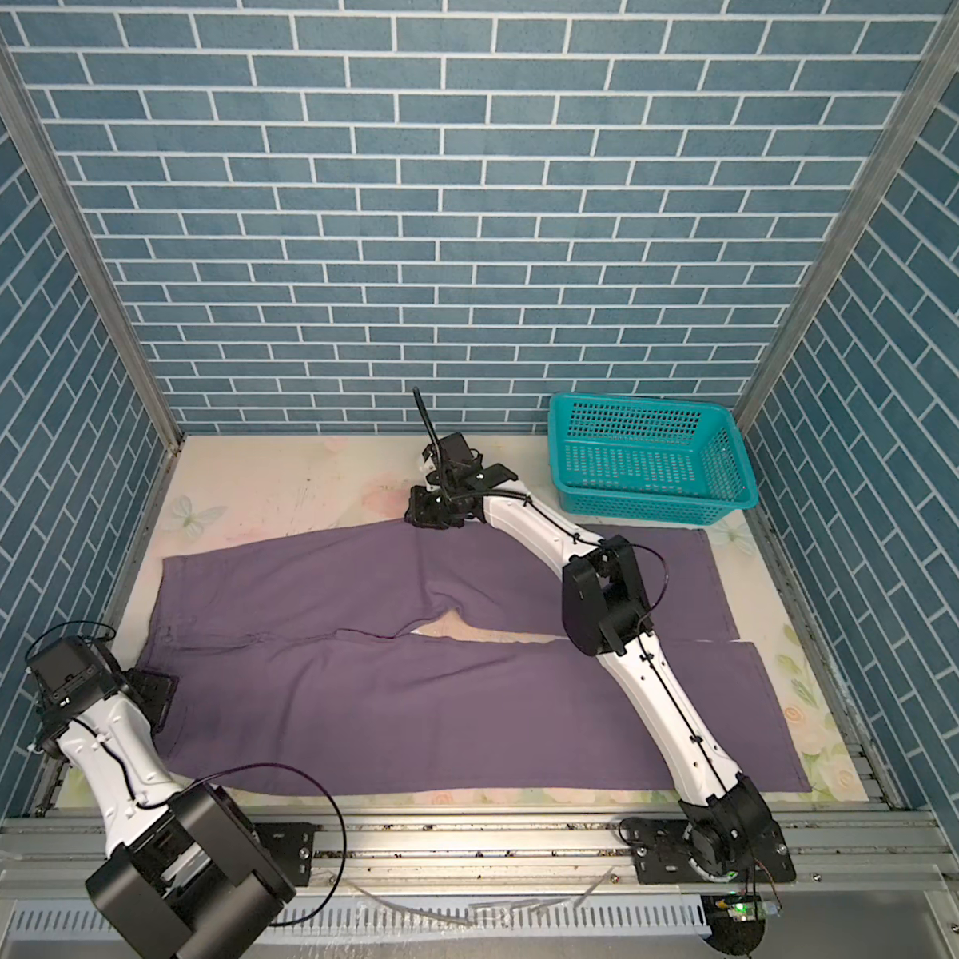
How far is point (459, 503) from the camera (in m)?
0.857
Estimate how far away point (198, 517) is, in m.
1.100
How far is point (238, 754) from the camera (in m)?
0.828
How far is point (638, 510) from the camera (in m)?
1.061
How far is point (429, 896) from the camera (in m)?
0.727
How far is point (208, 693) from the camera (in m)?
0.874
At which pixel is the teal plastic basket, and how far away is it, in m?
(629, 463), 1.192 m
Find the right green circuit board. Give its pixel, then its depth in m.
(740, 909), 0.730 m
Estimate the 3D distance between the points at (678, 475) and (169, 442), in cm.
105.5
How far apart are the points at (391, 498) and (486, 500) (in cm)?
35.7
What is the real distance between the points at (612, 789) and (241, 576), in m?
0.662
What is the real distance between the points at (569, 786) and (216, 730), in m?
0.502
